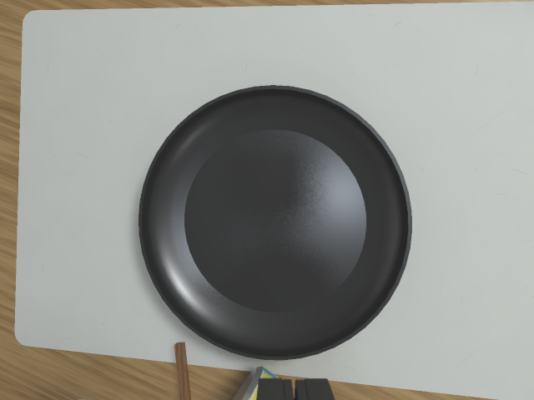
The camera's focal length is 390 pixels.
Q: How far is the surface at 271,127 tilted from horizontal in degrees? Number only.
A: 17
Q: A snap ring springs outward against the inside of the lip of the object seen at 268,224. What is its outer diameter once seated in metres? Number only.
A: 0.244
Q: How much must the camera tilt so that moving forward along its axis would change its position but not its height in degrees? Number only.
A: 82
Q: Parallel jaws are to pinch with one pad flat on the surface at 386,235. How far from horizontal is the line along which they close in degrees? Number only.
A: 62
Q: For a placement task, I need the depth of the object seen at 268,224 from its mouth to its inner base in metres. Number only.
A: 0.027
